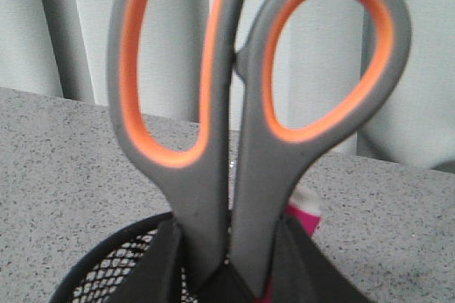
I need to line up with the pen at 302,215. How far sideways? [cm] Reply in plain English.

Laterally, the pen at 302,215 lies away from the gripper tips by 2.0 cm to the right.

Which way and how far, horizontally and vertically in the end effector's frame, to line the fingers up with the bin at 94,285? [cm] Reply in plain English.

In the end effector's frame, pointing the fingers straight at the bin at 94,285 calls for a shift of 4.4 cm to the left and 2.4 cm down.

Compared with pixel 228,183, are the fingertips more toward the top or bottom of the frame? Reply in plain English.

The fingertips are nearer the bottom of the frame than pixel 228,183.

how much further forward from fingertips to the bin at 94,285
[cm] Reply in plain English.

Projected onto the approach axis, the distance from the fingertips to the bin at 94,285 comes to 1.6 cm.

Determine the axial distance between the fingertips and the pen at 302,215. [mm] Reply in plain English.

To be level with the pen at 302,215, the gripper must still advance 6 mm.

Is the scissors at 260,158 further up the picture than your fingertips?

Yes.

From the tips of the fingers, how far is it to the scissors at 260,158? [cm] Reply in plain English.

The distance separating the scissors at 260,158 from the fingertips is 3.3 cm.

